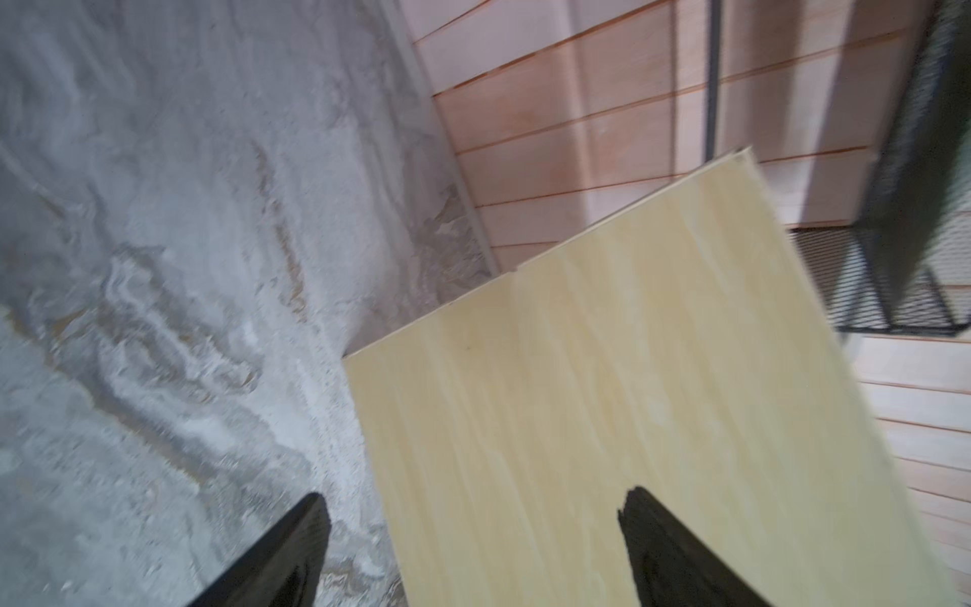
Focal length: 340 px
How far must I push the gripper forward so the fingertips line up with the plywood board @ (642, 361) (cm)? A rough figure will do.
9 cm more.
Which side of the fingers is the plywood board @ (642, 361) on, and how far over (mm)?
Approximately 88 mm to the right.
